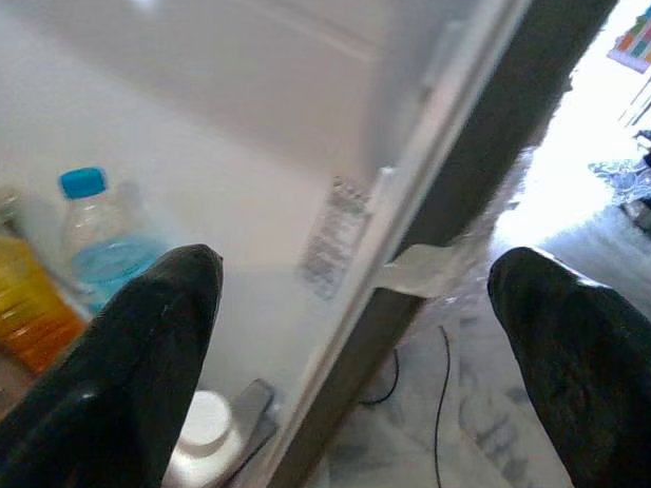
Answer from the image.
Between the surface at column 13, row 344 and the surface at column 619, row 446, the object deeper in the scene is the surface at column 13, row 344.
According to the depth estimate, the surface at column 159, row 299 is 6.9 cm from the camera.
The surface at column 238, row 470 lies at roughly 31.0 cm from the camera.
